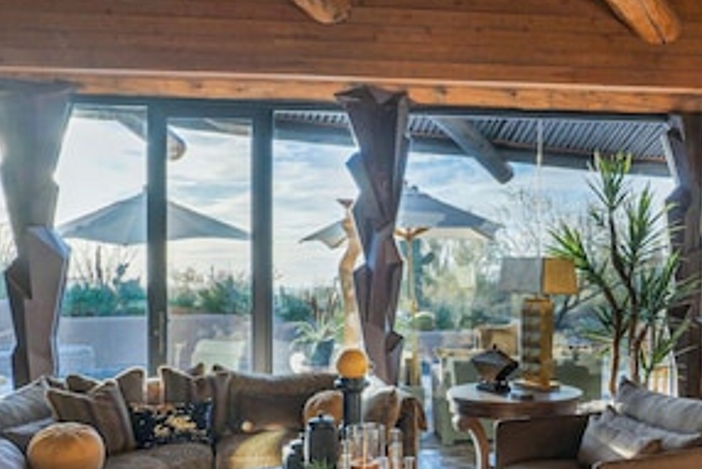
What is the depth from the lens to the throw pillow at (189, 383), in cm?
482.4
